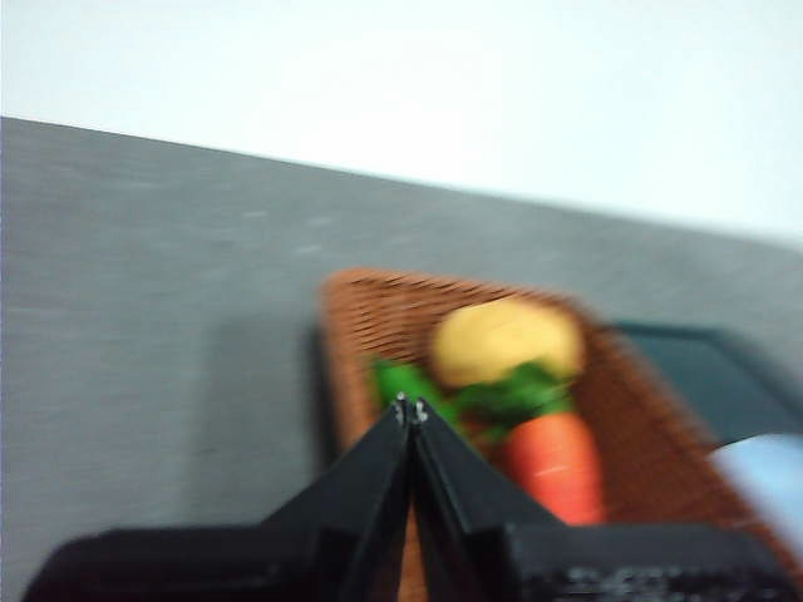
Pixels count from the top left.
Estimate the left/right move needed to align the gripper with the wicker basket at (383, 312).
Left 18 millimetres
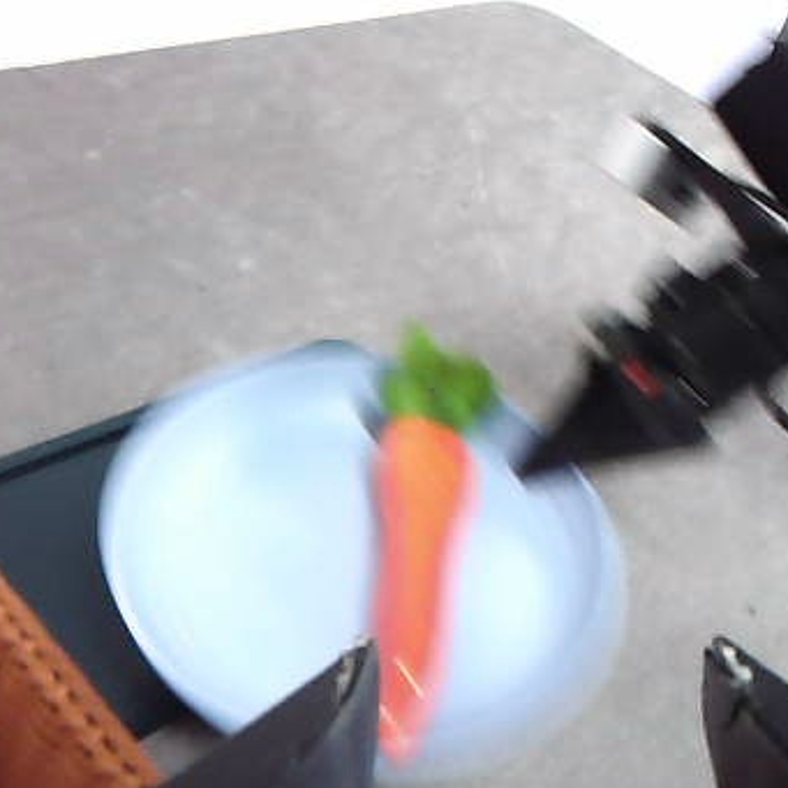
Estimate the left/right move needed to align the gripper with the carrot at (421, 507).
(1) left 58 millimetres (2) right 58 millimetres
(1)
